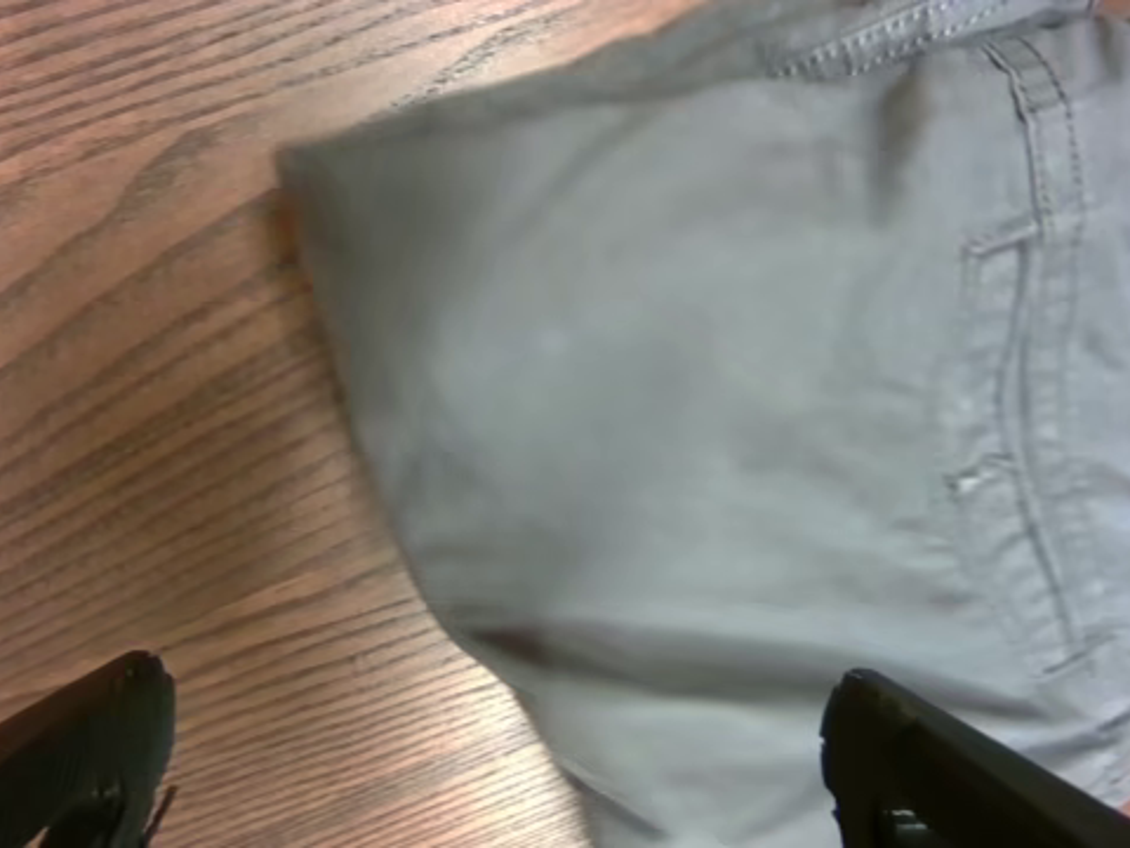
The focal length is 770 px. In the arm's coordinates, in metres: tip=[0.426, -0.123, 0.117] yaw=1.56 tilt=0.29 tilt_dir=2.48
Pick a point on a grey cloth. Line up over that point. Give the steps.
Grey cloth: at (787, 293)
Going straight down, the gripper lands at: (423, 449)
Error right in the image ≈ 0.107 m
Error up in the image ≈ 0.043 m
Image right, in the arm's axes = (cos(yaw), sin(yaw)) = (cos(1.56), sin(1.56)) = (0.011, 1.000)
Image up, in the arm's axes = (-sin(yaw), cos(yaw)) = (-1.000, 0.011)
Move = error right * image right + error up * image up = 0.107 * (0.011, 1.000) + 0.043 * (-1.000, 0.011) = (-0.042, 0.107) m
New position = tip + move = (0.426, -0.123) + (-0.042, 0.107) = (0.384, -0.016) m
Distance to move = sqrt((-0.042)^2 + 0.107^2) = 0.115 m
Already lined up (within 0.02 m)? 0.115 >= 0.02, so no
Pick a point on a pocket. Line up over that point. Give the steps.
Pocket: at (1001, 542)
Going straight down, the gripper lands at: (423, 449)
Error right in the image ≈ 0.195 m
Error up in the image ≈ -0.040 m
Image right, in the arm's axes = (cos(yaw), sin(yaw)) = (cos(1.56), sin(1.56)) = (0.011, 1.000)
Image up, in the arm's axes = (-sin(yaw), cos(yaw)) = (-1.000, 0.011)
Move = error right * image right + error up * image up = 0.195 * (0.011, 1.000) + (-0.040) * (-1.000, 0.011) = (0.042, 0.195) m
New position = tip + move = (0.426, -0.123) + (0.042, 0.195) = (0.468, 0.072) m
Distance to move = sqrt(0.042^2 + 0.195^2) = 0.199 m
Already lined up (within 0.02 m)? 0.199 >= 0.02, so no
